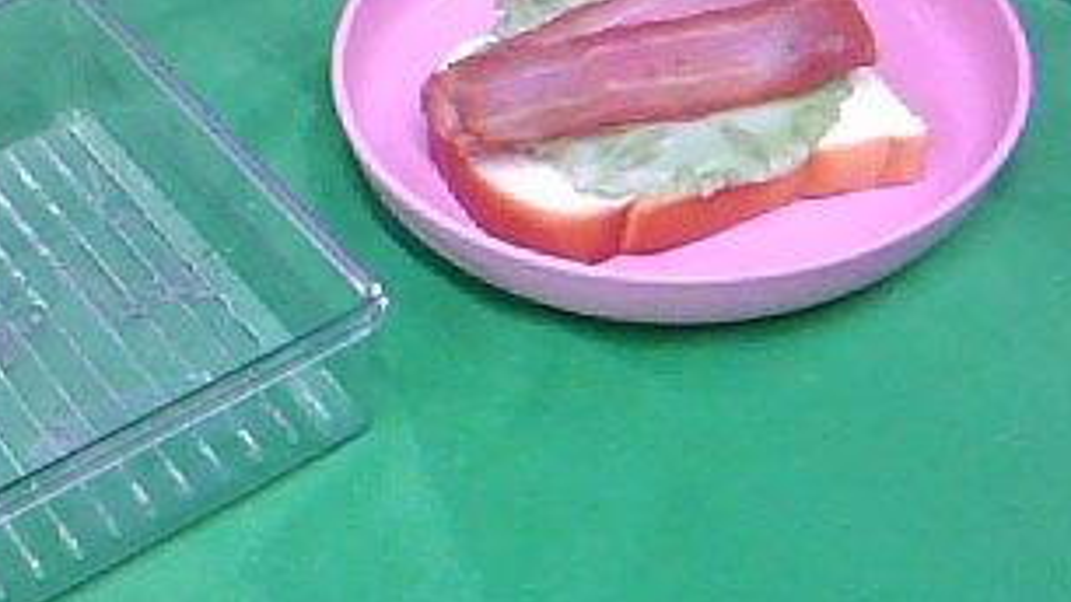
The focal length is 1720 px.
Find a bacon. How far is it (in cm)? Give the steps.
Pixel: (540, 89)
Opposite edges: (429, 111), (865, 23)
Size in the image = √((865 − 429)² + (111 − 23)²) = 445 px
Real size ≈ 13.5 cm
Depth = focal length × real size / size in the image = 1720 × 13.5 / 445 = 52.2 cm
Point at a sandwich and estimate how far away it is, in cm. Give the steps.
Pixel: (642, 106)
Opposite edges: (436, 159), (871, 38)
Size in the image = √((871 − 436)² + (159 − 38)²) = 452 px
Real size ≈ 13.7 cm
Depth = focal length × real size / size in the image = 1720 × 13.7 / 452 = 52.1 cm
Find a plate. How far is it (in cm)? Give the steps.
Pixel: (953, 40)
Opposite edges: (334, 89), (1030, 89)
Size in the image = 1030 − 334 = 696 px
Real size ≈ 20.7 cm
Depth = focal length × real size / size in the image = 1720 × 20.7 / 696 = 51.2 cm
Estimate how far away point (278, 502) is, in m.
0.458
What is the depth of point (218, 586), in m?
0.441
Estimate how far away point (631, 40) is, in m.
0.527
